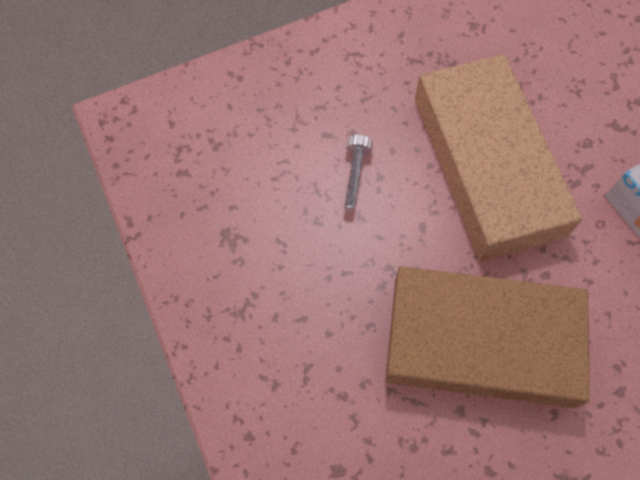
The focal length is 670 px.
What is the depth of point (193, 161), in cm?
36.8
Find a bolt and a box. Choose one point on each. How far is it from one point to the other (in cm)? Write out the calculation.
Bolt: pixel (358, 152), depth: about 35.8 cm
Box: pixel (495, 158), depth: about 33.9 cm
Offset across the image: about 6.9 cm
Depth offset = 35.8 - 33.9 = 1.9 cm
Total distance = sqrt(offset across the image^2 + depth offset^2) = sqrt(6.9^2 + 1.9^2) = 7.2 cm
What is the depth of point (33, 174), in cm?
124.2
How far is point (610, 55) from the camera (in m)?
0.39
